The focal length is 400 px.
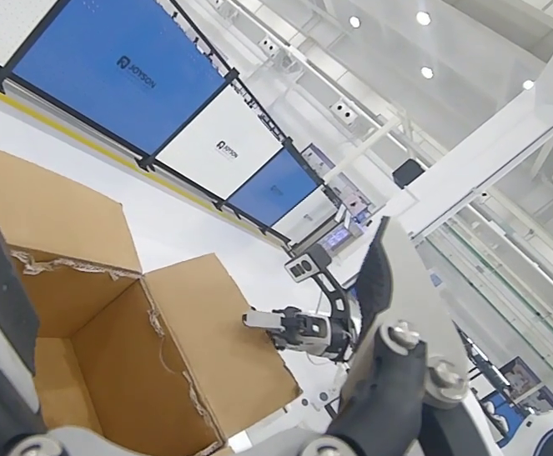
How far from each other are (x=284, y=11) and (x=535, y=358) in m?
8.754

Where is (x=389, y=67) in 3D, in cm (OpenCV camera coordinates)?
(231.5, -336.6, 877.0)

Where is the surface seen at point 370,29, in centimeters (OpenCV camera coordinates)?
(196.3, -417.0, 867.2)

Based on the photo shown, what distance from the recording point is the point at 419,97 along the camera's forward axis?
862.1cm

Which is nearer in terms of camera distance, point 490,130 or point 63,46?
point 63,46

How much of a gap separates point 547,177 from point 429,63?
11.037ft

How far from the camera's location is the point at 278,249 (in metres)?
6.182

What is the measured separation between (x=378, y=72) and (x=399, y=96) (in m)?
0.684

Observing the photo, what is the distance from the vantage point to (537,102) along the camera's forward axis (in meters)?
6.747

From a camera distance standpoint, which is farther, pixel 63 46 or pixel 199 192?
pixel 199 192

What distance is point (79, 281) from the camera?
1.497 feet

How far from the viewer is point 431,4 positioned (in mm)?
8016

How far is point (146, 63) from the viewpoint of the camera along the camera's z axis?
8.757ft

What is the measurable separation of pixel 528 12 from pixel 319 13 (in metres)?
3.860

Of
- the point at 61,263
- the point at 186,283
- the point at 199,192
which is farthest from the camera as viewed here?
the point at 199,192

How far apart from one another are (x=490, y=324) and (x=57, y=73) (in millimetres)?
9338

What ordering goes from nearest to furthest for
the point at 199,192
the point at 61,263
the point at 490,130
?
the point at 61,263
the point at 199,192
the point at 490,130

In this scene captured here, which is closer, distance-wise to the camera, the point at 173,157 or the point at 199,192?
the point at 173,157

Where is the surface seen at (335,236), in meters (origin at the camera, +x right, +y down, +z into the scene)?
(1.013, 0.139, 7.488)

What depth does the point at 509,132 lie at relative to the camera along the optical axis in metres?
6.819

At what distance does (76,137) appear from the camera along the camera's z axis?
2628mm

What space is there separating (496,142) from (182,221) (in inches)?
218.73

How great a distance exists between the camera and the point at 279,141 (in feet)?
14.525
